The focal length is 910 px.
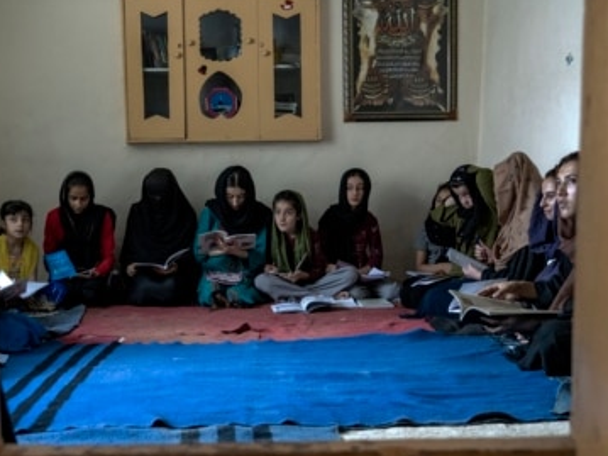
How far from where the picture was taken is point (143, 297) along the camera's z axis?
4577mm

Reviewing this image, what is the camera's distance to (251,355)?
3.22 metres

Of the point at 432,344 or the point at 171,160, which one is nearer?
the point at 432,344

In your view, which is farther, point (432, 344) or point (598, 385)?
point (432, 344)

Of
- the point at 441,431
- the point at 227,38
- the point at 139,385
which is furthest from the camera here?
the point at 227,38

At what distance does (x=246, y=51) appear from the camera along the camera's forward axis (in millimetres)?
4915

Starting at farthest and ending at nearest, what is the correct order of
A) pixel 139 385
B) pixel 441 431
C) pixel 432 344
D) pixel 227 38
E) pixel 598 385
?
1. pixel 227 38
2. pixel 432 344
3. pixel 139 385
4. pixel 441 431
5. pixel 598 385

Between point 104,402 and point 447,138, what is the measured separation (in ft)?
10.2

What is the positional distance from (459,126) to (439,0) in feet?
2.26

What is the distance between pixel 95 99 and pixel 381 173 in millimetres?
1643

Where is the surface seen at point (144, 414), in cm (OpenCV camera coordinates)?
(-43, 51, 244)

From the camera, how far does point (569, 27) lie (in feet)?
12.3

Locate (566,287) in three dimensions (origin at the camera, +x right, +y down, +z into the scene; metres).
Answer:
(0.94, 0.21, 3.27)

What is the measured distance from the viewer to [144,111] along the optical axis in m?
5.01

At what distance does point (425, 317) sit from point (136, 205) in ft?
5.99

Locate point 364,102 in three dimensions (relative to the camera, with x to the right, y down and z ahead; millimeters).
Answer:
(336, -690, 5072)

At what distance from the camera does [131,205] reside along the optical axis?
16.6 ft

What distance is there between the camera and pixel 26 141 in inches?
200

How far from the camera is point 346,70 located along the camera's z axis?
503 cm

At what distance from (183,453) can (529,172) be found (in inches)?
134

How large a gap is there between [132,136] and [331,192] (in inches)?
44.9

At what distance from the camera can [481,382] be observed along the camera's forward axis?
2.72 m
